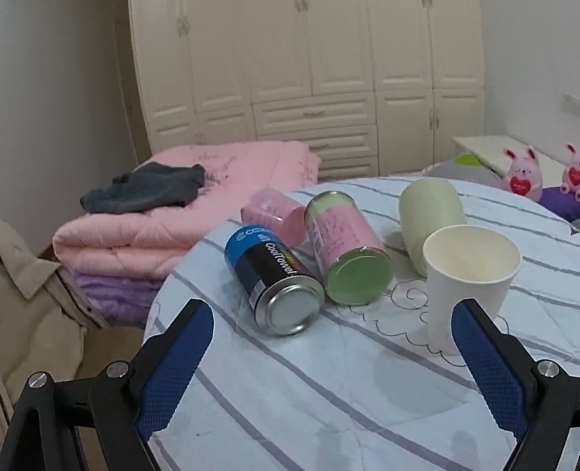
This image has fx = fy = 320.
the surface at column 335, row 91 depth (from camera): 184 centimetres
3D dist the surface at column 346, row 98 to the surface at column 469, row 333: 200 centimetres
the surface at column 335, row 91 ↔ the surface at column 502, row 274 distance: 189 centimetres
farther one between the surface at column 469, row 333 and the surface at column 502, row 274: the surface at column 502, row 274
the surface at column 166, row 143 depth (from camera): 209 centimetres
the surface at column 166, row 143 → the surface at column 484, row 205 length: 213 centimetres
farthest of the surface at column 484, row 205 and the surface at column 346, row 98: the surface at column 346, row 98
